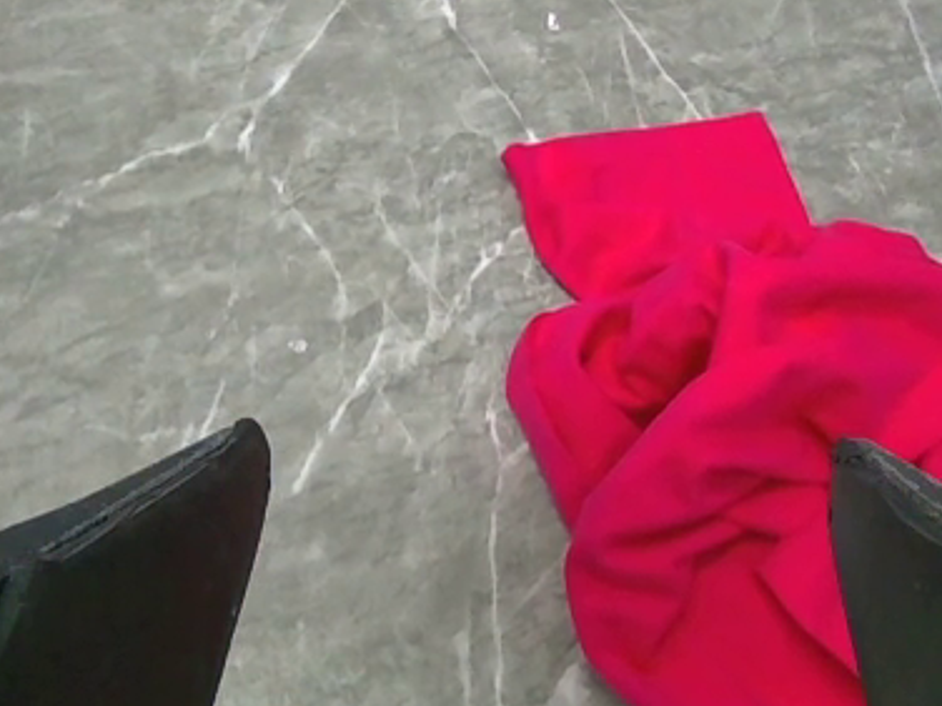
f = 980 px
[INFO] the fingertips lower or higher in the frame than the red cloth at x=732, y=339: lower
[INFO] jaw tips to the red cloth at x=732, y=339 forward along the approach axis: 0.147 m
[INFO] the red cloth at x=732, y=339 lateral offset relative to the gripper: 0.058 m to the right
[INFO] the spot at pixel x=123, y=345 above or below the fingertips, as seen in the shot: above
